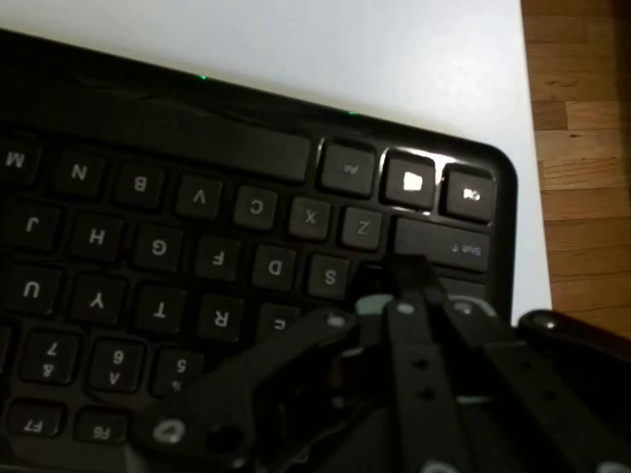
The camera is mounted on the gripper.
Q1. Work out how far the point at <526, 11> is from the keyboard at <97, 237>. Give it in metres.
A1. Estimated: 1.12 metres.

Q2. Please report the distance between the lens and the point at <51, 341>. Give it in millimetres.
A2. Close to 151 millimetres.

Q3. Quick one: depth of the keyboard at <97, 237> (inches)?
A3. That's 6 inches.

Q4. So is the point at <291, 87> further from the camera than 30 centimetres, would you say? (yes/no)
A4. No

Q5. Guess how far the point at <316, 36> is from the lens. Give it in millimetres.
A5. Maybe 198 millimetres.

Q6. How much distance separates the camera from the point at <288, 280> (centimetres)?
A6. Approximately 17 centimetres.

